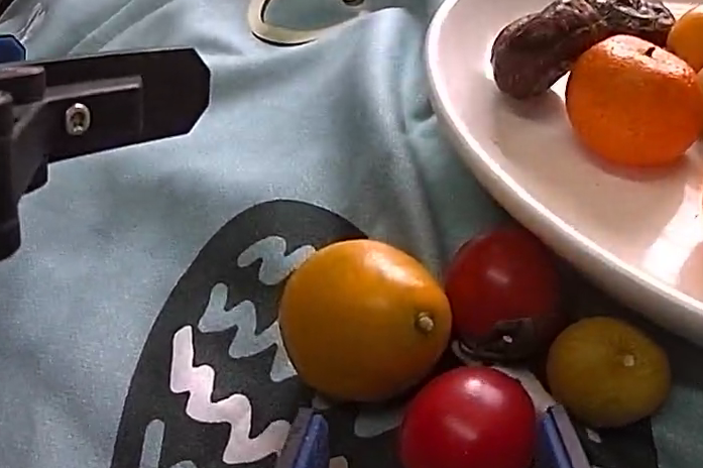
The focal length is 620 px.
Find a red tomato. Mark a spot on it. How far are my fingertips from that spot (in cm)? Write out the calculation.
Where the fingertips would meet: at (440, 439), depth: about 12.9 cm
Red tomato: at (504, 286), depth: about 14.2 cm
Ahead = object depth - fingertip depth = 14.2 - 12.9 = 1.3 cm
Right of the fingertips: about 1.5 cm
Down from the fingertips: about -3.2 cm
Distance = sqrt(ahead^2 + right^2 + down^2) = sqrt(1.3^2 + 1.5^2 + (-3.2)^2) = 3.8 cm
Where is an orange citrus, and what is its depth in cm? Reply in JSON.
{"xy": [365, 319], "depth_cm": 13.0}
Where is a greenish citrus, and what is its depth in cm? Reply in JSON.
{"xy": [607, 372], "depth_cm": 12.6}
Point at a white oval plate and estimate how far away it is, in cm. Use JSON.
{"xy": [646, 226], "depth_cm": 17.1}
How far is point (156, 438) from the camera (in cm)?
14.4
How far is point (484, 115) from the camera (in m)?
0.194
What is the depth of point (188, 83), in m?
0.116
